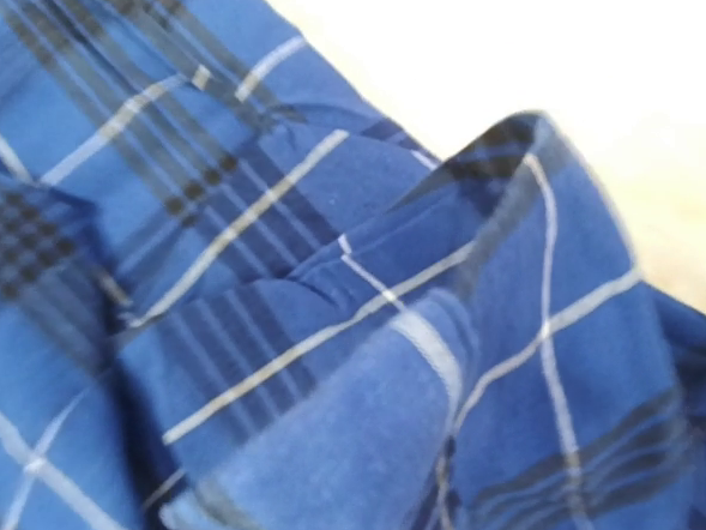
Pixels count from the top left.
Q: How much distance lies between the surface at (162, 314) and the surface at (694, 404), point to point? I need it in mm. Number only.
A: 195
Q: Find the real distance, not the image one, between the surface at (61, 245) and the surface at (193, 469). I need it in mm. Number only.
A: 96
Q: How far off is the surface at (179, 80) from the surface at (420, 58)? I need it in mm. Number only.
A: 102
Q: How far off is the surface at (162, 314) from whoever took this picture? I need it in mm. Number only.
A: 210
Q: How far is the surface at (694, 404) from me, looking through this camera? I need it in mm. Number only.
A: 203
